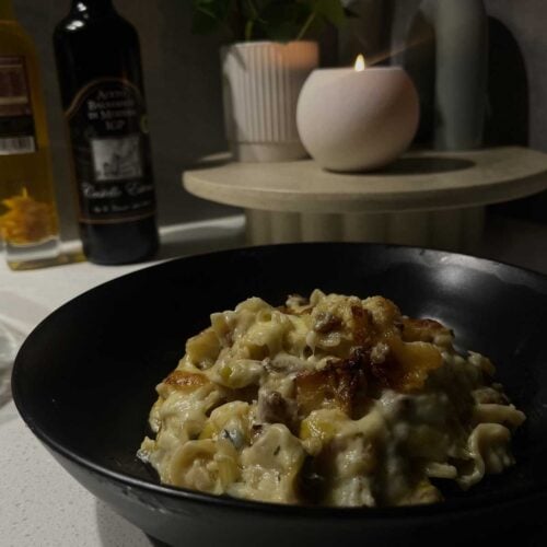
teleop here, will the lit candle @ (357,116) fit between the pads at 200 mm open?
yes
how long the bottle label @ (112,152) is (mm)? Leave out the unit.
109
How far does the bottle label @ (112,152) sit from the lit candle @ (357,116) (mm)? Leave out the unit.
187
